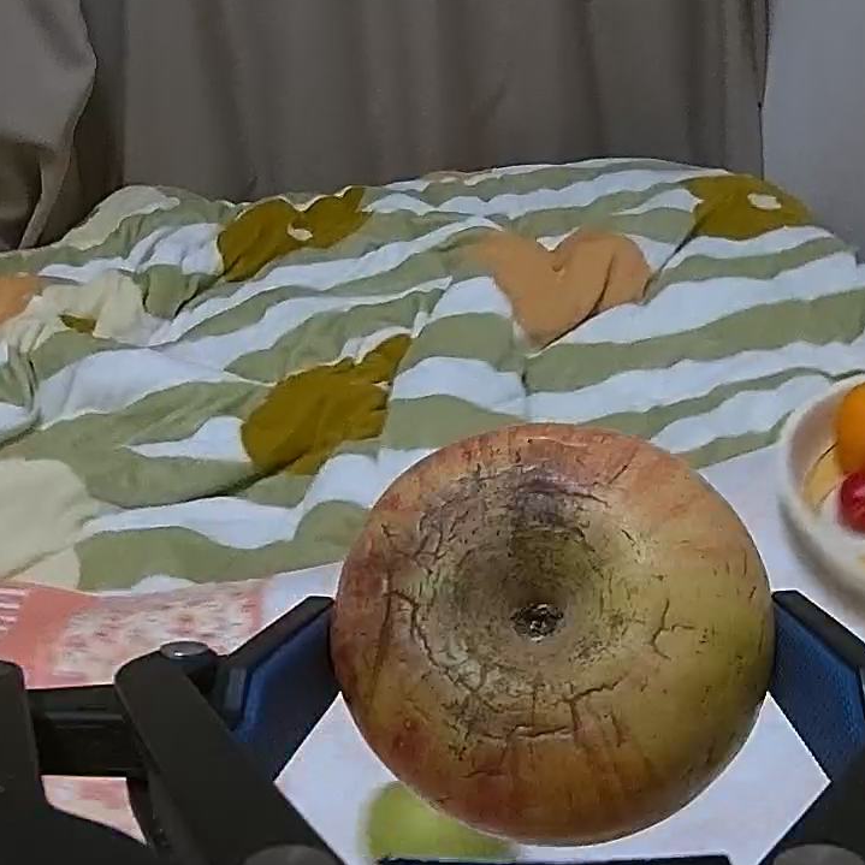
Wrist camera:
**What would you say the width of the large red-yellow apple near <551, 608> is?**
roughly 2.6 inches

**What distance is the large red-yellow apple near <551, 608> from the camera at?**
About 4.9 inches from the camera.

